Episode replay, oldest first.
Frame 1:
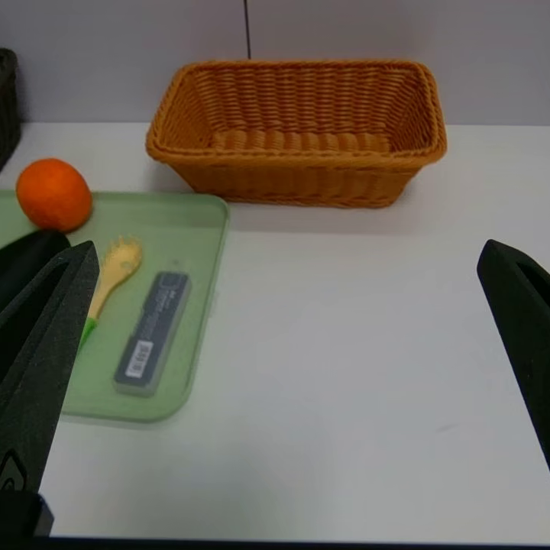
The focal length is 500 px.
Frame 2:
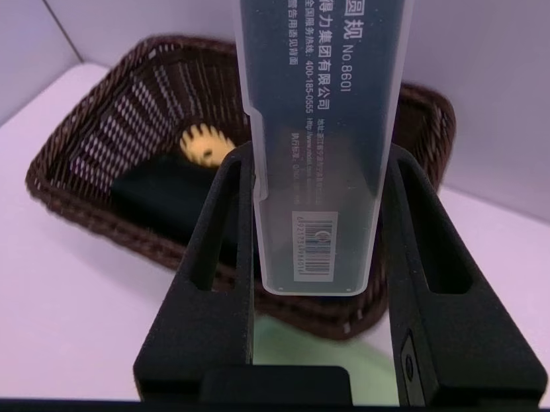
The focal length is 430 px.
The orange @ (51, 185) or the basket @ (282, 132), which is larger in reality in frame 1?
basket
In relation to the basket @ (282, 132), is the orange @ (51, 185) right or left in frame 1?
left
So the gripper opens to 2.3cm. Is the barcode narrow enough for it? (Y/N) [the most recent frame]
Y.
